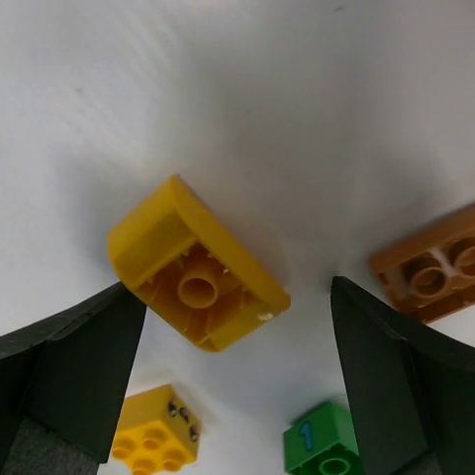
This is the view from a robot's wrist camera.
### To look directly at the green brick at (328, 439), should a person sharing the camera's viewpoint turn right or left?
right

### If the upturned yellow brick at (199, 268) and the green brick at (328, 439) were accidentally swapped, on which side of the green brick at (328, 439) would the upturned yellow brick at (199, 268) then be, right or left?
right

### If a pointer landed on the small yellow brick at (155, 430) when it was meant for the brown brick at (471, 248), which direction would correct it, right or left?
right

### Suppose the image were accidentally flipped horizontally. Would the brown brick at (471, 248) then show up to the right or left of the small yellow brick at (155, 430)?
left

